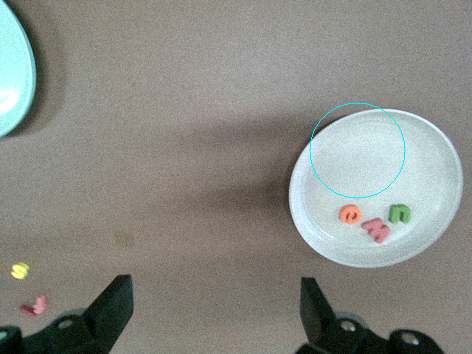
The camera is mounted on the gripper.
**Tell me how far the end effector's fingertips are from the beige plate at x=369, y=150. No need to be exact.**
27 centimetres

